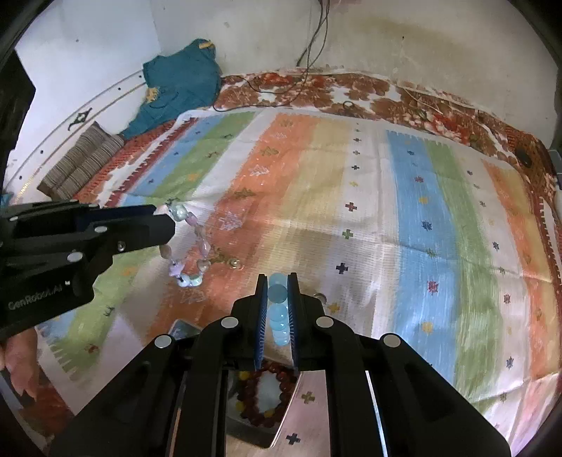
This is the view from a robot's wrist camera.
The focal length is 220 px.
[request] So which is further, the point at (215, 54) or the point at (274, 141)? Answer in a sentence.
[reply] Of the point at (215, 54) and the point at (274, 141), the one farther from the camera is the point at (215, 54).
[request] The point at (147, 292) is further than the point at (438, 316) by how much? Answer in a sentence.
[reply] Relative to the camera, the point at (147, 292) is deeper than the point at (438, 316) by 5.8cm.
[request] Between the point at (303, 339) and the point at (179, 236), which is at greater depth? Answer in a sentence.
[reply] Between the point at (303, 339) and the point at (179, 236), the greater distance from the camera belongs to the point at (179, 236).
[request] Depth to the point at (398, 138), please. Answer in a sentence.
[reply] In this image, the depth of the point at (398, 138) is roughly 47.9cm.
